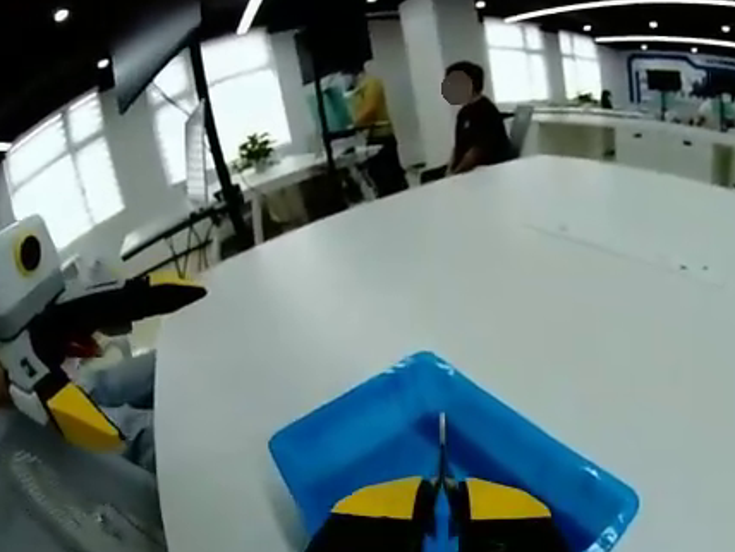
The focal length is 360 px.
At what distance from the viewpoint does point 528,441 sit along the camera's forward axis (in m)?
0.16

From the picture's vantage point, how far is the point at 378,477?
20.8 cm

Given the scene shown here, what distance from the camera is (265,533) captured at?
7.36 inches

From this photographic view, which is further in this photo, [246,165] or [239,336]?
[246,165]

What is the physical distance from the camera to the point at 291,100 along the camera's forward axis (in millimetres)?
3895

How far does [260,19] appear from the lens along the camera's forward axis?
11.039 ft

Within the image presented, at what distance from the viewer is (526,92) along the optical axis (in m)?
4.54

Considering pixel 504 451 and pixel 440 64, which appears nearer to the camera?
pixel 504 451

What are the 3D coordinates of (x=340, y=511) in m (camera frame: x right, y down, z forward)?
(-0.009, 0.057, 0.076)

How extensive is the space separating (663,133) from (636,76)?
4185mm

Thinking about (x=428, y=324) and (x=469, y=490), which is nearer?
(x=469, y=490)

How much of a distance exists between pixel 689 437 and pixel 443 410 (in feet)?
0.58

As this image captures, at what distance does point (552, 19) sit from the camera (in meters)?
4.16

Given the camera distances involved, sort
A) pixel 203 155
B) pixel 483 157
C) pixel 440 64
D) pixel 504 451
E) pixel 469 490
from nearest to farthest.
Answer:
pixel 469 490, pixel 504 451, pixel 203 155, pixel 483 157, pixel 440 64

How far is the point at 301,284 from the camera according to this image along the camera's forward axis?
20.46 inches

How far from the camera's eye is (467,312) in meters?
0.36

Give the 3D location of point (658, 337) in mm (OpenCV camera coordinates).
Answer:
(254, 52, 241)

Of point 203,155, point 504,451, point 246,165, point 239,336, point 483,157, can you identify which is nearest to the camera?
point 504,451

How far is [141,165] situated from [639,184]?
4.33m

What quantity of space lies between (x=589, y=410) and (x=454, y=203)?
55.6 cm

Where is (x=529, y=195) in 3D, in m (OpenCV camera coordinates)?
(0.324, -0.170, 0.674)

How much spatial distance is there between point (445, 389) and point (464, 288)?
0.20m

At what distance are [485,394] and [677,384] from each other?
0.556 ft
